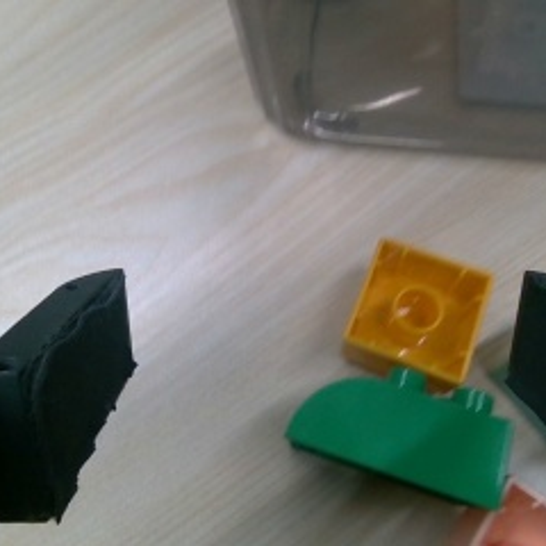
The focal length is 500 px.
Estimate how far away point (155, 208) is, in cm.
17.4
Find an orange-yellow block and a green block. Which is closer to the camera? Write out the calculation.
Orange-yellow block: pixel (419, 310), depth ≈ 13.6 cm
Green block: pixel (428, 440), depth ≈ 10.9 cm
Compare the depths: 10.9 < 13.6
Closer to the camera: green block
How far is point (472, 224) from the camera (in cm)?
16.2
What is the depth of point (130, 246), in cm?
16.9
